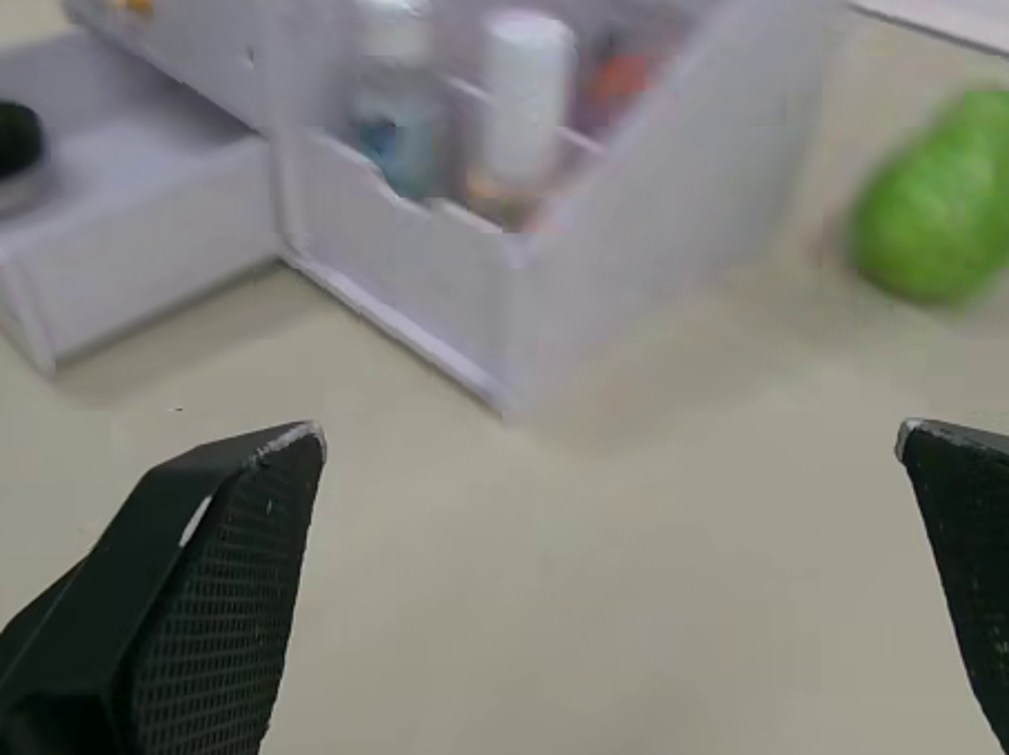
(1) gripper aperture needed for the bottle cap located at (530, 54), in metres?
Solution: 0.024 meters.
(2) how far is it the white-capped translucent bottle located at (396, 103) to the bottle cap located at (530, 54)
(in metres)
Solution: 0.062 meters.
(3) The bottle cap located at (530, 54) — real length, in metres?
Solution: 0.050 meters.
